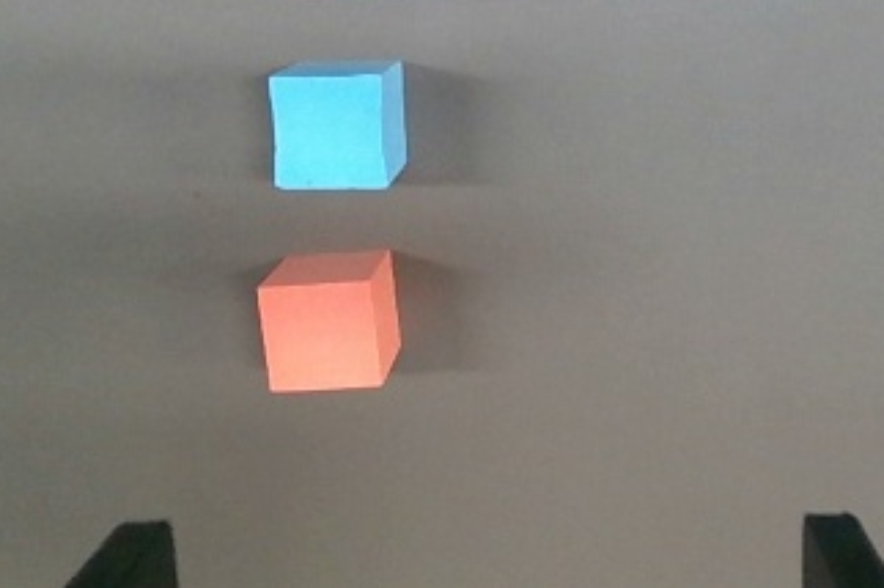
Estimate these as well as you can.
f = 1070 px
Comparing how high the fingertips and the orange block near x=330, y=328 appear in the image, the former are lower.
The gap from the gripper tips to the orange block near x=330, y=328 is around 0.42 metres.
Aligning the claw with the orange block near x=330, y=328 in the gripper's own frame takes 0.11 metres left and 0.08 metres down.
